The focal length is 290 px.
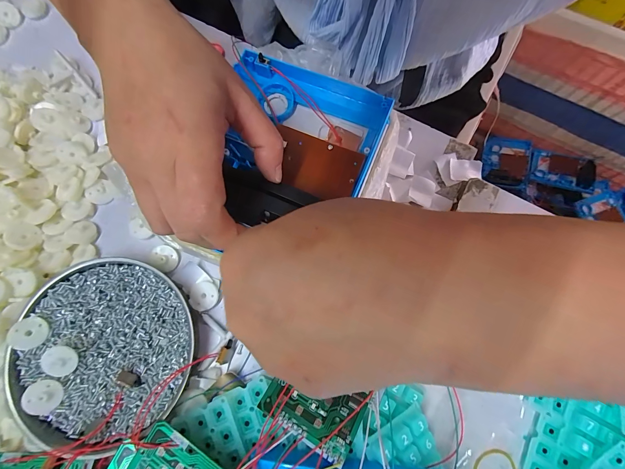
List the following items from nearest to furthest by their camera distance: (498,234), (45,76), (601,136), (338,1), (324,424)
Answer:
(498,234), (324,424), (338,1), (45,76), (601,136)

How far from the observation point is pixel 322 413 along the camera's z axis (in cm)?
19.6

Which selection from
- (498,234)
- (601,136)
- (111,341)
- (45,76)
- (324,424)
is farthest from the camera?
(601,136)

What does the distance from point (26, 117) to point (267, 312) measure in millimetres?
324

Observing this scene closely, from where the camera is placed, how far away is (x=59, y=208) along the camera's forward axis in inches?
9.97

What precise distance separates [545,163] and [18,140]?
3.853ft

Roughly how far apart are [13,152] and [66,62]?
0.330ft

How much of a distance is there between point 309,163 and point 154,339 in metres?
0.19

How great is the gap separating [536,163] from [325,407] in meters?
1.03

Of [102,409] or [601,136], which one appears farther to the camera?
[601,136]

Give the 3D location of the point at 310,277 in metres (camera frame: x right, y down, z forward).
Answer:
(-0.001, 0.015, 0.097)

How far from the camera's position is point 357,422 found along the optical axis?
0.19 metres

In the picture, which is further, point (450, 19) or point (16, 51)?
point (16, 51)

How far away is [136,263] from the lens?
24.1cm

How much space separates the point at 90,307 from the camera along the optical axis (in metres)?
0.23

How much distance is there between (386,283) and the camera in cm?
8.8

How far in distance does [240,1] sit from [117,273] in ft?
1.18

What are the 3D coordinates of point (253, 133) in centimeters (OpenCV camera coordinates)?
(-3.6, -6.2, 17.8)

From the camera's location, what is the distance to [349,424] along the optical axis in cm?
18.8

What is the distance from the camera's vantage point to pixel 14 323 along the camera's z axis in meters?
0.22

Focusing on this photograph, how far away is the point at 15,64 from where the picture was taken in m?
0.29

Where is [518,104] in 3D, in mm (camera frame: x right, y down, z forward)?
(583, -367, 822)

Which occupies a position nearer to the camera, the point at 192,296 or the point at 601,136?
the point at 192,296
